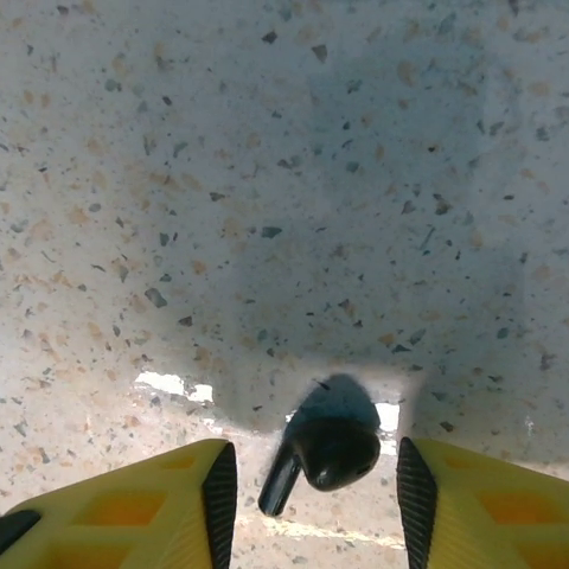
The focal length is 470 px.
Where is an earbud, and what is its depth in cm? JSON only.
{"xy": [336, 449], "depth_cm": 8.9}
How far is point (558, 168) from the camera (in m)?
0.07
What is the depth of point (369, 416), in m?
0.10
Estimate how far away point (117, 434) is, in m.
0.11
